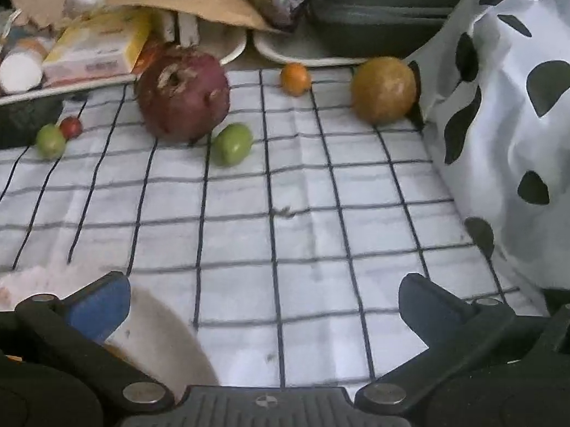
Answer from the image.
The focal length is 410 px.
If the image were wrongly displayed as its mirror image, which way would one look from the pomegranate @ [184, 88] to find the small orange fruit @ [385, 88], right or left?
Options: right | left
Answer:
left
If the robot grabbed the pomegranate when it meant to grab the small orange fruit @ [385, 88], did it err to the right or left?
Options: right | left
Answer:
left
